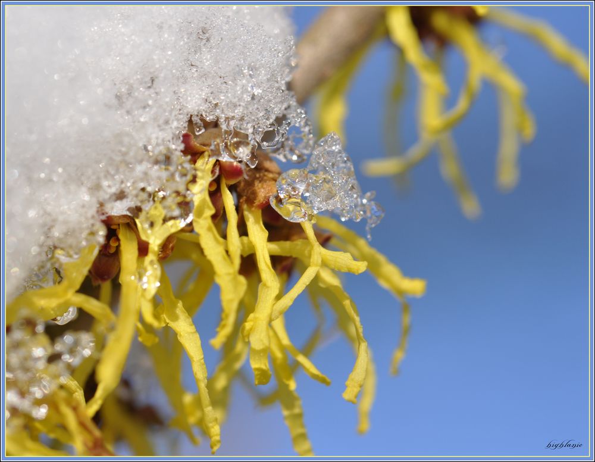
Question: Compare the real-world size of the yellow petal near <216, 253> and the yellow flower cluster near <181, 333>. Which is larger?
Answer: Going with the yellow flower cluster.

Question: How long is the curly yellow petal near <122, 324> please?
Answer: I'd say 0.015 m.

